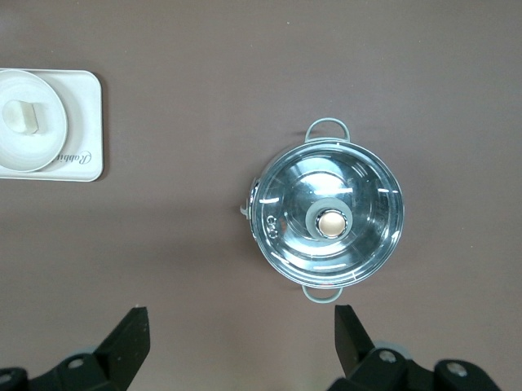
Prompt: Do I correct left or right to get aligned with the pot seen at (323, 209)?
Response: right

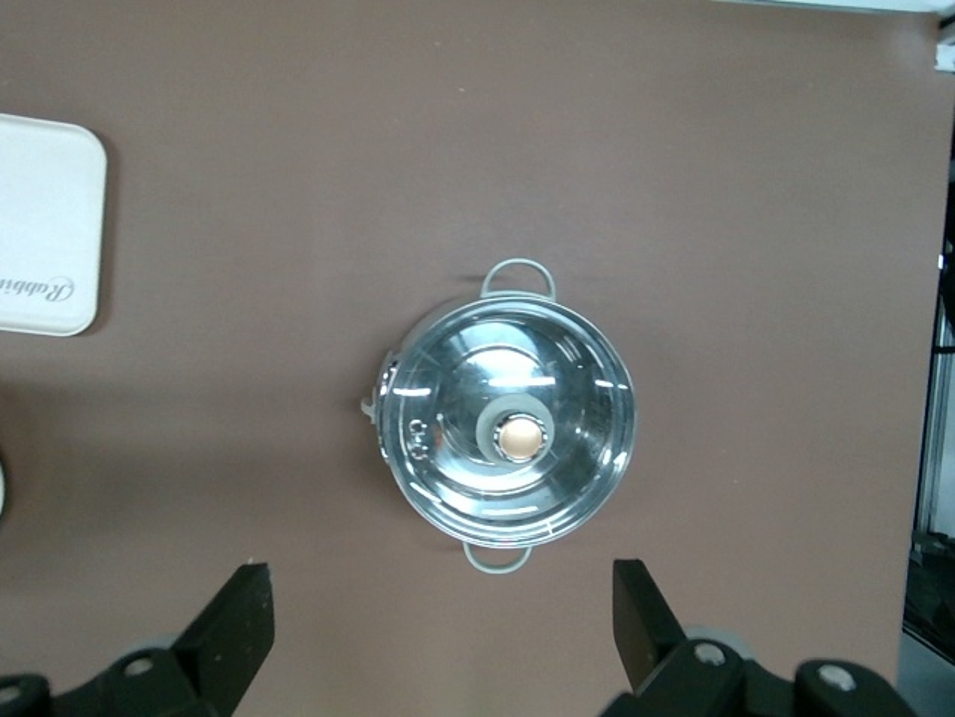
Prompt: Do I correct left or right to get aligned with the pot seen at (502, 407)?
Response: right

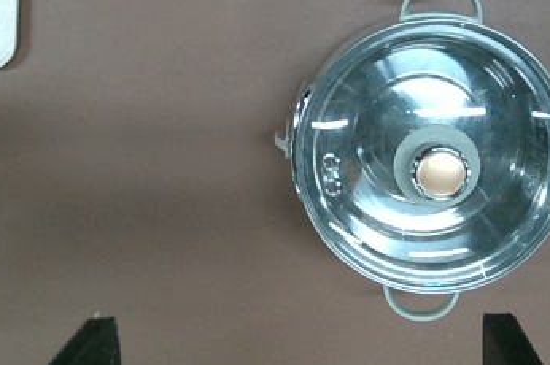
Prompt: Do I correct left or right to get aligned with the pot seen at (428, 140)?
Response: right

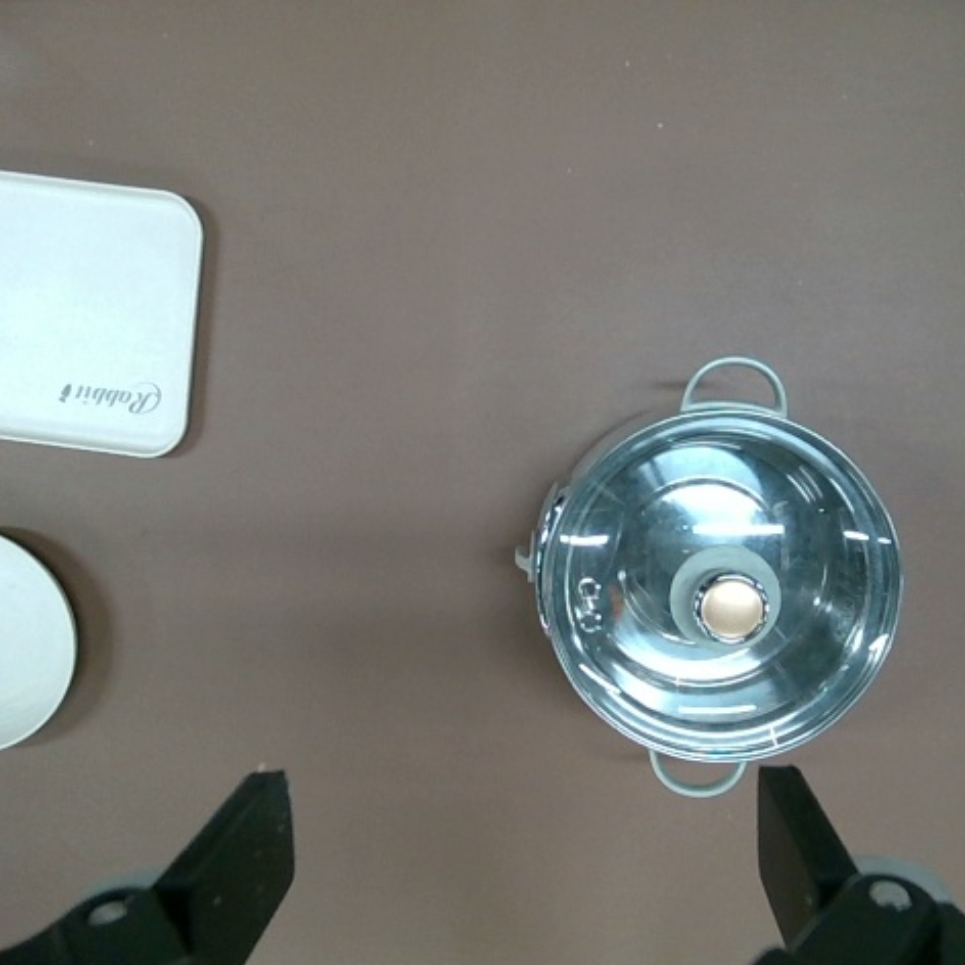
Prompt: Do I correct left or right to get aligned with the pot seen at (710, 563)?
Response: right

